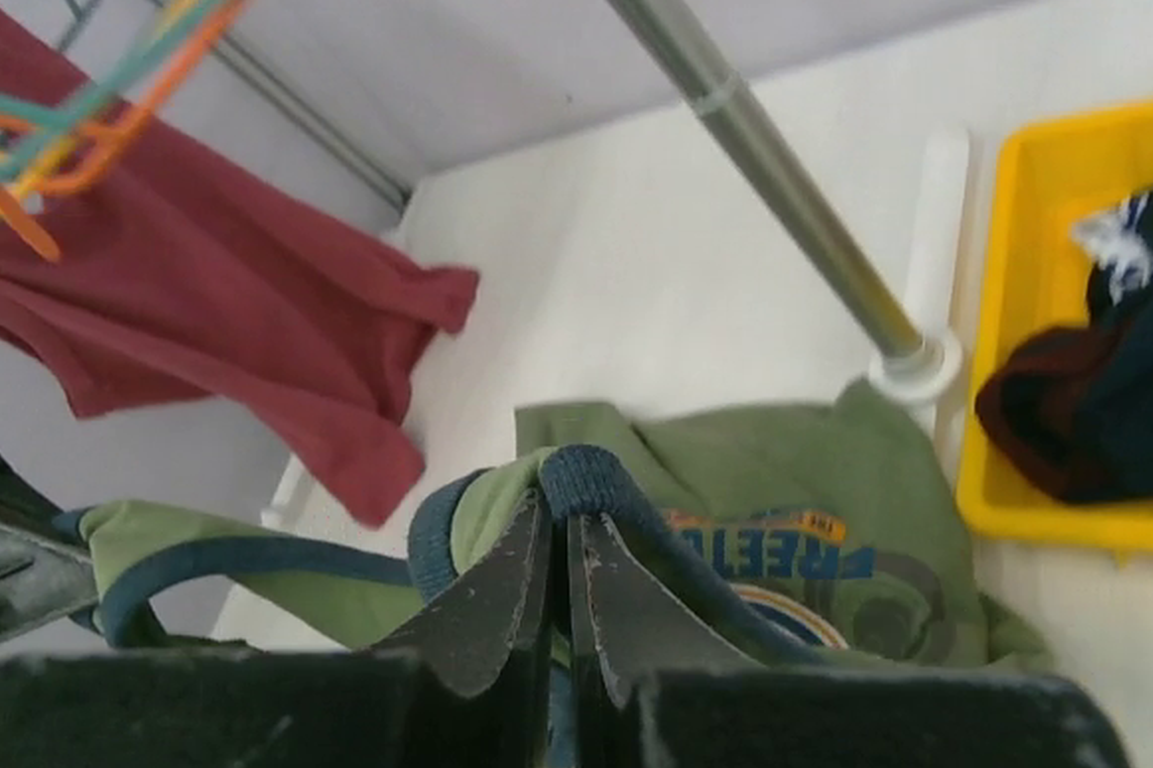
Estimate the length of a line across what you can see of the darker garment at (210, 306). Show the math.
Actual size ≈ 21.5 cm
Opposite edges: (165, 402), (268, 185)
Apparent size = √((268 - 165)² + (402 - 185)²) = 240 px
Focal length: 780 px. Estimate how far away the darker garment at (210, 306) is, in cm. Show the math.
Distance = focal length × actual size / apparent size = 780 × 21.5 / 240 = 69.9 cm
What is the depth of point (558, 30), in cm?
74.2
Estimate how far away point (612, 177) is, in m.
0.77
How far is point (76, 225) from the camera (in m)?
0.60
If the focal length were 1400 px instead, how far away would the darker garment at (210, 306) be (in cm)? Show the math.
Distance = focal length × actual size / apparent size = 1400 × 21.5 / 240 = 125.4 cm
